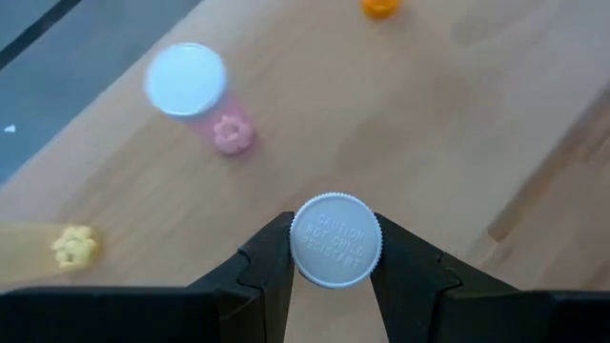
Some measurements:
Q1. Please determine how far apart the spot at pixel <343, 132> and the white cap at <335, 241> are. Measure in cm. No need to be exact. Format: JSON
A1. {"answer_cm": 8}

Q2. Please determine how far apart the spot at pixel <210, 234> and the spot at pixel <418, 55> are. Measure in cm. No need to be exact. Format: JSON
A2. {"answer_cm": 14}

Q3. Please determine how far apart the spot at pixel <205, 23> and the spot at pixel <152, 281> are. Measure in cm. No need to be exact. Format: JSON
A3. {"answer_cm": 14}

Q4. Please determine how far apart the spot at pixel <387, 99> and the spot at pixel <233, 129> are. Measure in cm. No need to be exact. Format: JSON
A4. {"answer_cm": 8}

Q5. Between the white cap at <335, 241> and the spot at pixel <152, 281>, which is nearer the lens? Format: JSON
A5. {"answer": "white cap at <335, 241>"}

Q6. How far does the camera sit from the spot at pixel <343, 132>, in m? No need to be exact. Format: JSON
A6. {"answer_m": 0.16}

